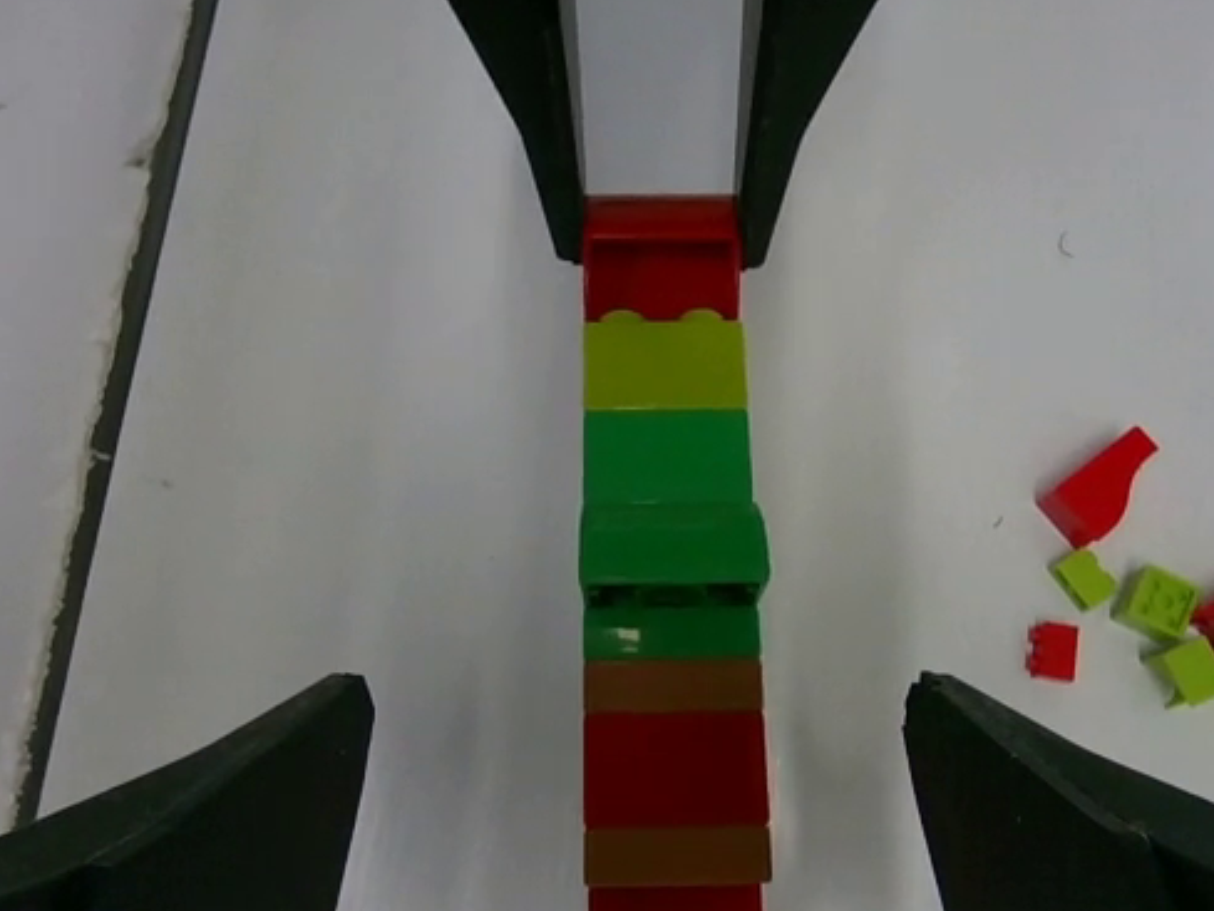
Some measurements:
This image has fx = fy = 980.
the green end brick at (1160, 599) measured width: 0.8 inches
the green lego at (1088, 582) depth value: 10.8 inches
